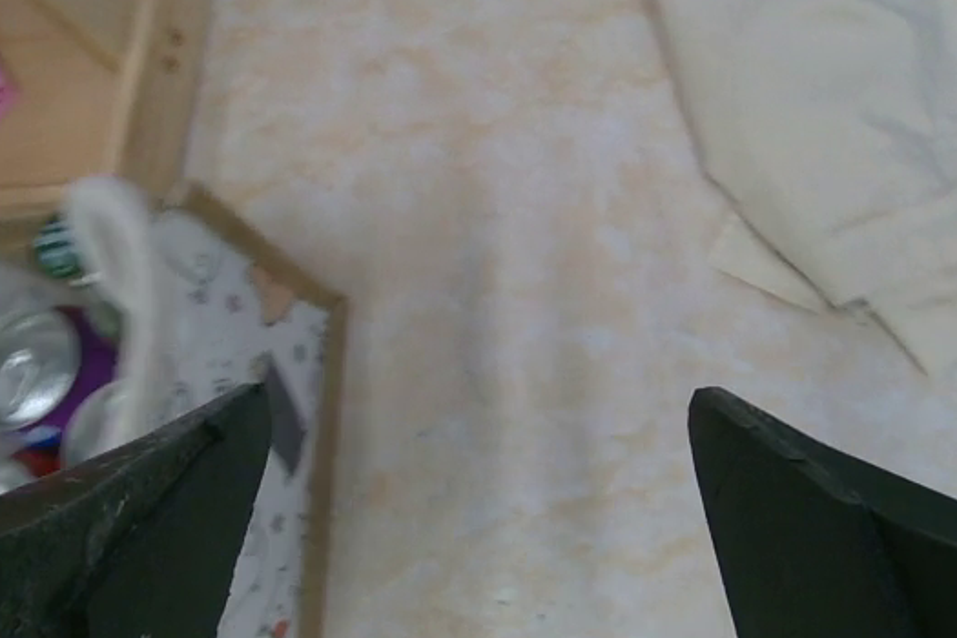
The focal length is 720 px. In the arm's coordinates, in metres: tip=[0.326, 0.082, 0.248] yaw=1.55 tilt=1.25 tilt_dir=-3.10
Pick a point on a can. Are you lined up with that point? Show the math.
Can: pixel (42, 361)
Where the gripper would land, going straight down: (562, 503)
Error right in the picture ≈ -0.212 m
Error up in the picture ≈ 0.050 m
Picture right, in the arm's axes = (cos(yaw), sin(yaw)) = (cos(1.55), sin(1.55)) = (0.021, 1.000)
Picture up, in the arm's axes = (-sin(yaw), cos(yaw)) = (-1.000, 0.021)
Move = error right · picture right + error up · picture up = -0.212 · (0.021, 1.000) + 0.050 · (-1.000, 0.021) = (-0.054, -0.211) m
Target = tip + move = (0.326, 0.082) + (-0.054, -0.211) = (0.272, -0.129) m
Length of the move = √((-0.054)² + (-0.211)²) = 0.218 m
Lined up (within 0.02 m)? 0.218 ≥ 0.02, so no
